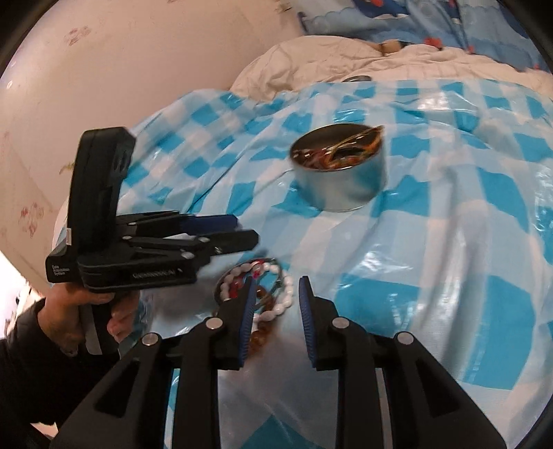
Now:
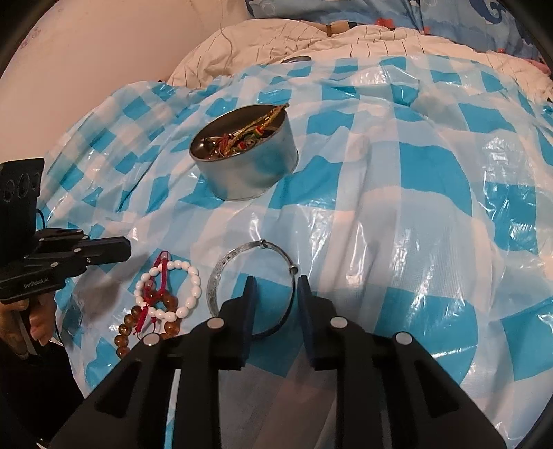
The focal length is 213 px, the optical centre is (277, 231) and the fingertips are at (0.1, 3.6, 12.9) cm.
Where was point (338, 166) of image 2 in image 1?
[426, 185]
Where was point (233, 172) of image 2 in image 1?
[332, 185]
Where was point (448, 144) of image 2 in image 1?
[509, 172]
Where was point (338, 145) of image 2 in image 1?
[423, 167]
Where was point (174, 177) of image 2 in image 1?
[260, 184]
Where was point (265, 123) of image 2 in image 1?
[357, 141]
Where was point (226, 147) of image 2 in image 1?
[327, 160]
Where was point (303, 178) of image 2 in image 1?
[398, 195]
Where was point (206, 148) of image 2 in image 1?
[298, 159]
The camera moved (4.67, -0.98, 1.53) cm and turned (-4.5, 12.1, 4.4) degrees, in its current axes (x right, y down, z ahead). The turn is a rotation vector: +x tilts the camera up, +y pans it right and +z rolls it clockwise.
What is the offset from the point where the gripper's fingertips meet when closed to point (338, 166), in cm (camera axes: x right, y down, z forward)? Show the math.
In image 1: (426, 185)
Lens distortion: too large to triangulate
Depth by eye ≈ 15.4 cm
Right of the camera ≈ 4.7 cm
Down from the camera ≈ -5.0 cm
From the fingertips = (right, down, depth) - fingertips = (4.7, -5.0, 15.4) - (0.1, 3.6, 12.9) = (4.6, -8.6, 2.5) cm
Would the fingertips close on that exact spot? no
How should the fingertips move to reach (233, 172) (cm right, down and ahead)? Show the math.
In image 1: (332, 185)
Lens distortion: too large to triangulate
Depth by eye ≈ 16.4 cm
Right of the camera ≈ -3.5 cm
Down from the camera ≈ -4.7 cm
From the fingertips = (right, down, depth) - fingertips = (-3.5, -4.7, 16.4) - (0.1, 3.6, 12.9) = (-3.6, -8.3, 3.5) cm
Would the fingertips close on that exact spot? no
